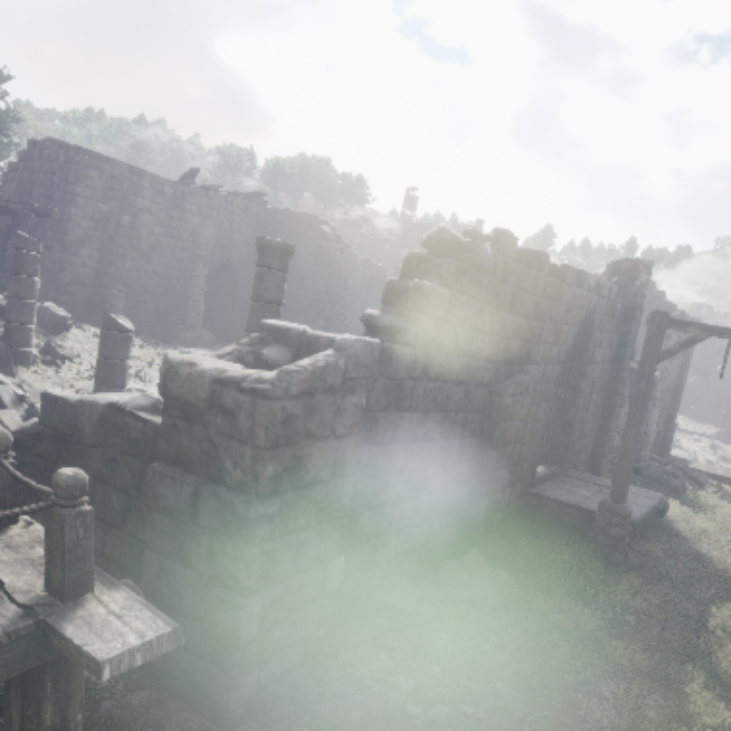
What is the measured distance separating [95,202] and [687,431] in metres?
51.9

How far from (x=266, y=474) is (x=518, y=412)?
6.22m

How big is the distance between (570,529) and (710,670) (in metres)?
4.93

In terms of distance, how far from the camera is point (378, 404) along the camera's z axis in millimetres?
7203

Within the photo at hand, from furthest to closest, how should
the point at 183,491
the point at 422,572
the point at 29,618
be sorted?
the point at 422,572, the point at 183,491, the point at 29,618

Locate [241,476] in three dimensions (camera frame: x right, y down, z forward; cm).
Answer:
(-105, 98, 547)

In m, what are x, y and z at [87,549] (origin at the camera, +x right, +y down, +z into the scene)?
(-1.71, 1.16, 4.01)

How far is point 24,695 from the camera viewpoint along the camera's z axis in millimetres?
3893

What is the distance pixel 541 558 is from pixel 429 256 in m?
5.39

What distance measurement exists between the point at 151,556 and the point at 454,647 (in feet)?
12.2

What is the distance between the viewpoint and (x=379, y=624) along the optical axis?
767cm

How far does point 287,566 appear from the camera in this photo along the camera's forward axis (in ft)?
19.0

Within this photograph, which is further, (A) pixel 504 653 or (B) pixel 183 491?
(A) pixel 504 653

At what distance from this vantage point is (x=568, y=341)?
42.7 ft

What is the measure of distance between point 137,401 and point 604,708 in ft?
20.5

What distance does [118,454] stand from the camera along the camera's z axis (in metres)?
7.00

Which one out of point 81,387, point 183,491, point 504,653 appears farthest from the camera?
point 81,387

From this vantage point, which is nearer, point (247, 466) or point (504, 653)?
point (247, 466)

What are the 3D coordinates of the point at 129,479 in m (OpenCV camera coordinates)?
(-2.49, 1.25, 6.89)

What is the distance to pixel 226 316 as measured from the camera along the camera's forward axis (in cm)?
3188

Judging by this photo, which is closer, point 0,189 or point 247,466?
point 247,466

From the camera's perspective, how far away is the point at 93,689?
5.79 meters

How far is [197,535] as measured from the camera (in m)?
5.76
